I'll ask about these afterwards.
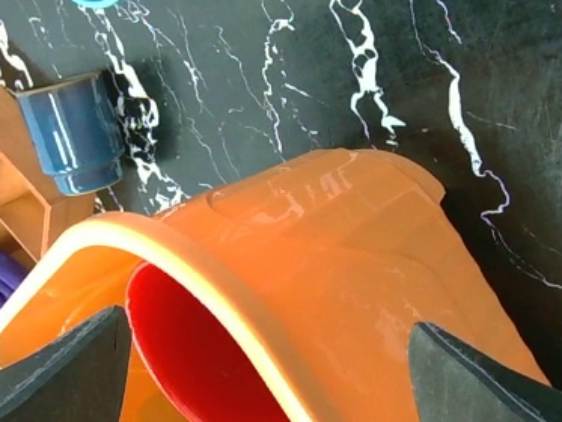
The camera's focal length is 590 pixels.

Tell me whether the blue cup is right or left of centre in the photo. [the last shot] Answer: left
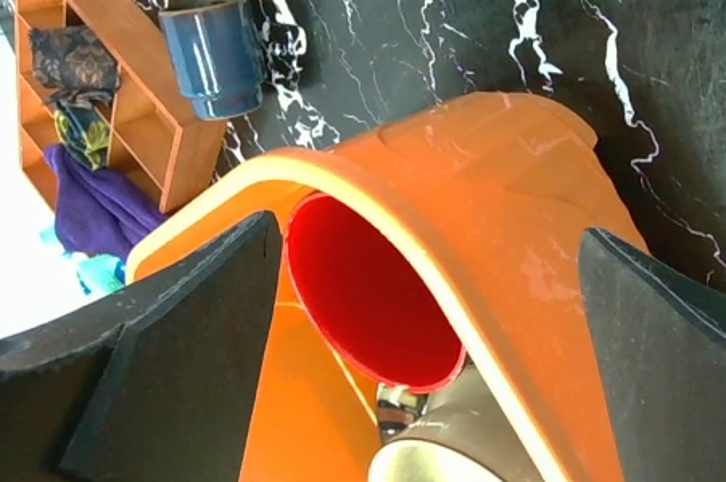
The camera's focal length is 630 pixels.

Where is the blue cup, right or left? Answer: left
